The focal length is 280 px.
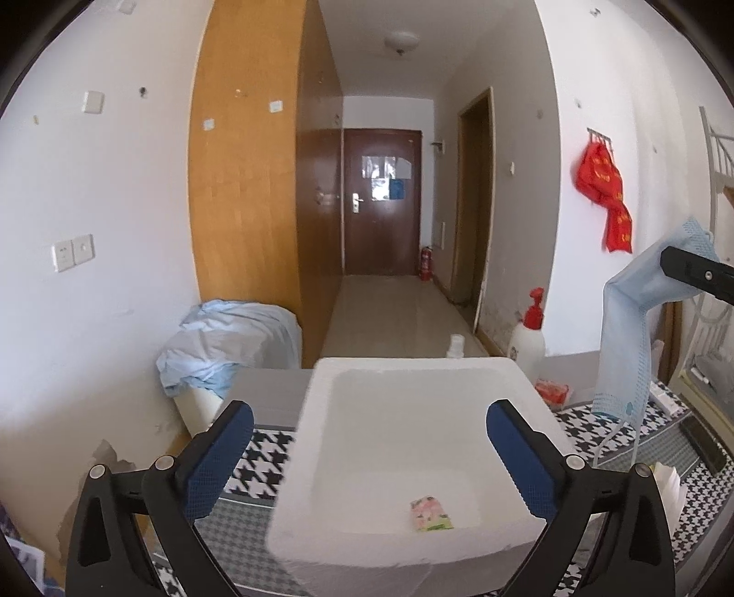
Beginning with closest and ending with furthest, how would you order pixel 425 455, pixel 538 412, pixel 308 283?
pixel 538 412 < pixel 425 455 < pixel 308 283

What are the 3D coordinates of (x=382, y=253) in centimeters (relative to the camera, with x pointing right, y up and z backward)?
(18.6, 89.6, -374.8)

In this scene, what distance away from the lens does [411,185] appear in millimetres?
3388

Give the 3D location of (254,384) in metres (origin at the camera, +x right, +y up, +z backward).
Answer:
(-0.203, -0.115, -0.463)

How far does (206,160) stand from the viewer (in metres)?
1.05

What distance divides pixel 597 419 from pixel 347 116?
12.883ft

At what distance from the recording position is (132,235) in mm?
774

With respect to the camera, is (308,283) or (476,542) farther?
(308,283)

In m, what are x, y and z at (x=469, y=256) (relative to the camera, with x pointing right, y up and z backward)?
(1.008, 0.636, -2.651)

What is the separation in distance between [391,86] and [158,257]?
127.58 inches

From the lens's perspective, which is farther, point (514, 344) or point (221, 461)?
point (514, 344)

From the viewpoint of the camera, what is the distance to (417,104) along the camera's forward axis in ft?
9.60

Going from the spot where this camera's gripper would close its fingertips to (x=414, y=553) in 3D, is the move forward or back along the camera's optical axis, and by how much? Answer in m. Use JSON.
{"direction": "back", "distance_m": 0.040}

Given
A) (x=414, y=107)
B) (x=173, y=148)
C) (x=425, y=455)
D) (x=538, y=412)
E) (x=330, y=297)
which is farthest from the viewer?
(x=414, y=107)

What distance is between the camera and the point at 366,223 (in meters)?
3.58

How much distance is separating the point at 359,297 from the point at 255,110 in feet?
7.39

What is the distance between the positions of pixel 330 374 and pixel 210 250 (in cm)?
134.4

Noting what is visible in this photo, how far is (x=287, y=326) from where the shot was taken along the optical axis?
4.200ft

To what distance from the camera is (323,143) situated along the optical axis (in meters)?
1.79

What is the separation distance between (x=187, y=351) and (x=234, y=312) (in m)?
0.34

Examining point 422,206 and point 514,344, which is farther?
point 422,206

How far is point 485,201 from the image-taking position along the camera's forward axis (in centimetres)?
208.7

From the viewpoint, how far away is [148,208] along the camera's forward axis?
0.84 m

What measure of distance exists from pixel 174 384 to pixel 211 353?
218 millimetres

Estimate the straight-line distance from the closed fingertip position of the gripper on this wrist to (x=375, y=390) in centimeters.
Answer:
10.9

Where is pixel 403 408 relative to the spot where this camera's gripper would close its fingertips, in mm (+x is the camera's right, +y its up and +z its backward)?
(31, -45, -112)

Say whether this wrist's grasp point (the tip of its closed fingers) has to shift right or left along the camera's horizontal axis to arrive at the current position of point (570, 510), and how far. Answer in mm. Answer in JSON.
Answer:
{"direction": "right", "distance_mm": 50}
